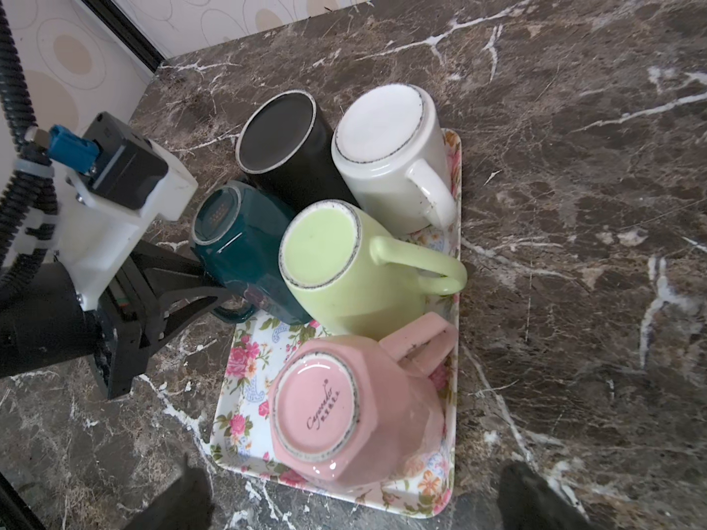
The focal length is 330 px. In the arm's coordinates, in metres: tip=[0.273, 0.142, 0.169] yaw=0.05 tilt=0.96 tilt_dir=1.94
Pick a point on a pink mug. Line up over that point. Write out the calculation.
Pink mug: pixel (355, 406)
Going straight down, the gripper lands at: (447, 469)
Offset right in the image ≈ -0.021 m
Offset up in the image ≈ 0.026 m
Image right, in the arm's axes = (cos(yaw), sin(yaw)) = (cos(0.05), sin(0.05)) = (0.999, 0.050)
Image up, in the arm's axes = (-sin(yaw), cos(yaw)) = (-0.050, 0.999)
Move = offset right * image right + offset up * image up = -0.021 * (0.999, 0.050) + 0.026 * (-0.050, 0.999) = (-0.022, 0.025) m
Target = tip + move = (0.273, 0.142) + (-0.022, 0.025) = (0.251, 0.167) m
Distance to move = sqrt((-0.022)^2 + 0.025^2) = 0.033 m
Lined up already (within 0.02 m)? 0.033 >= 0.02, so no
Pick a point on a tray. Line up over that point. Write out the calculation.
Tray: pixel (418, 495)
Going straight down, the gripper lands at: (447, 469)
Offset right in the image ≈ -0.024 m
Offset up in the image ≈ -0.016 m
Image right, in the arm's axes = (cos(yaw), sin(yaw)) = (cos(0.05), sin(0.05)) = (0.999, 0.050)
Image up, in the arm's axes = (-sin(yaw), cos(yaw)) = (-0.050, 0.999)
Move = offset right * image right + offset up * image up = -0.024 * (0.999, 0.050) + (-0.016) * (-0.050, 0.999) = (-0.023, -0.017) m
Target = tip + move = (0.273, 0.142) + (-0.023, -0.017) = (0.250, 0.125) m
Distance to move = sqrt((-0.023)^2 + (-0.017)^2) = 0.029 m
Lined up already (within 0.02 m)? 0.029 >= 0.02, so no
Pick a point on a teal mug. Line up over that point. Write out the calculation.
Teal mug: pixel (243, 219)
Going straight down, the gripper lands at: (447, 469)
Offset right in the image ≈ -0.108 m
Offset up in the image ≈ 0.147 m
Image right, in the arm's axes = (cos(yaw), sin(yaw)) = (cos(0.05), sin(0.05)) = (0.999, 0.050)
Image up, in the arm's axes = (-sin(yaw), cos(yaw)) = (-0.050, 0.999)
Move = offset right * image right + offset up * image up = -0.108 * (0.999, 0.050) + 0.147 * (-0.050, 0.999) = (-0.115, 0.141) m
Target = tip + move = (0.273, 0.142) + (-0.115, 0.141) = (0.158, 0.283) m
Distance to move = sqrt((-0.115)^2 + 0.141^2) = 0.182 m
Lined up already (within 0.02 m)? 0.182 >= 0.02, so no
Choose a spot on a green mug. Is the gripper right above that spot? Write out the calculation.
Green mug: pixel (355, 281)
Going straight down, the gripper lands at: (447, 469)
Offset right in the image ≈ -0.029 m
Offset up in the image ≈ 0.095 m
Image right, in the arm's axes = (cos(yaw), sin(yaw)) = (cos(0.05), sin(0.05)) = (0.999, 0.050)
Image up, in the arm's axes = (-sin(yaw), cos(yaw)) = (-0.050, 0.999)
Move = offset right * image right + offset up * image up = -0.029 * (0.999, 0.050) + 0.095 * (-0.050, 0.999) = (-0.034, 0.093) m
Target = tip + move = (0.273, 0.142) + (-0.034, 0.093) = (0.239, 0.235) m
Distance to move = sqrt((-0.034)^2 + 0.093^2) = 0.099 m
Lined up (within 0.02 m)? 0.099 >= 0.02, so no
